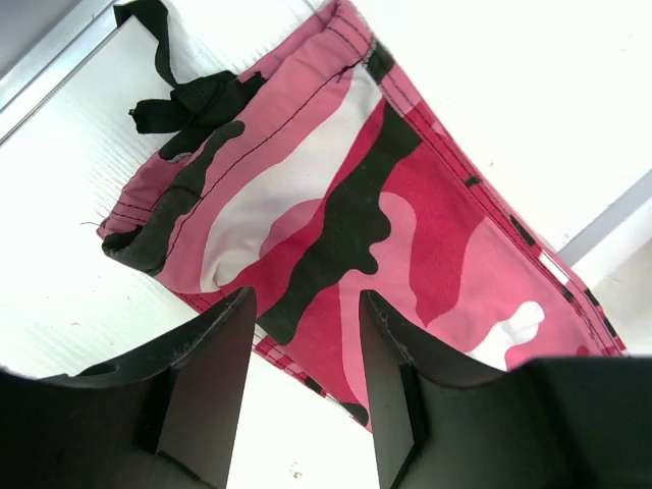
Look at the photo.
Report the depth value at the spot at x=227, y=404. Answer in cm. Format: JSON
=> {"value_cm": 11.0}
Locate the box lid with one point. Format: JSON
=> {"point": null}
Is a drawstring hem visible? Format: JSON
=> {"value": true}
